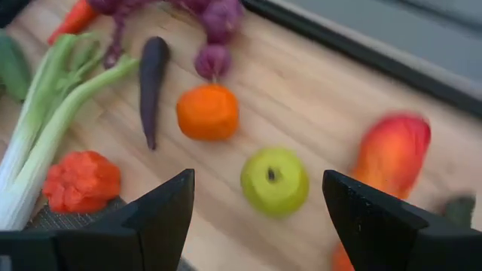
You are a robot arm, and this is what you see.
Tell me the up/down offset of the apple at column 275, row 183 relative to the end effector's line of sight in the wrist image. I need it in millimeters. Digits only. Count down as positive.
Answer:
68
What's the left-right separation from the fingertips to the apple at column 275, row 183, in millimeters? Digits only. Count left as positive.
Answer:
-24
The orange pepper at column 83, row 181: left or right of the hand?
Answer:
left
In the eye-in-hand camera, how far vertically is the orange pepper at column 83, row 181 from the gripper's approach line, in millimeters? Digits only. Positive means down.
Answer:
90
